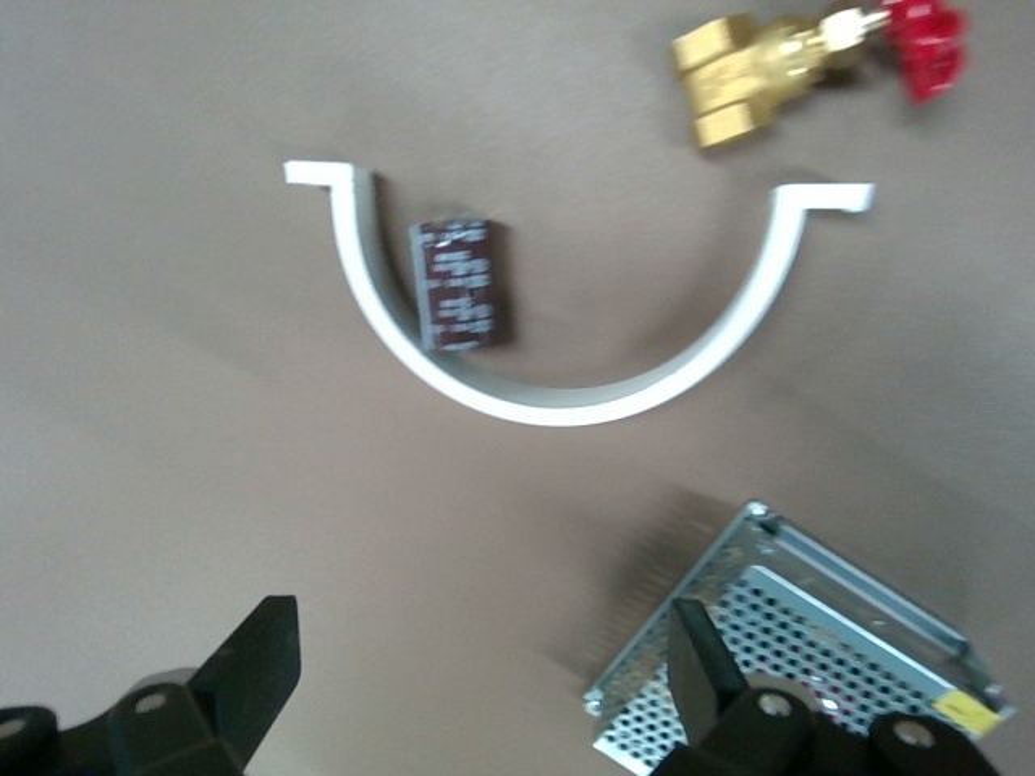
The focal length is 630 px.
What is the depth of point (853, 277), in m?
0.22
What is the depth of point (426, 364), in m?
0.24
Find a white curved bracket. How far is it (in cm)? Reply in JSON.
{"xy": [502, 396], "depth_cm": 23.9}
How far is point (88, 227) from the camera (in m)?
0.28
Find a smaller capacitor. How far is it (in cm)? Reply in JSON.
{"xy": [450, 249], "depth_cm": 21.9}
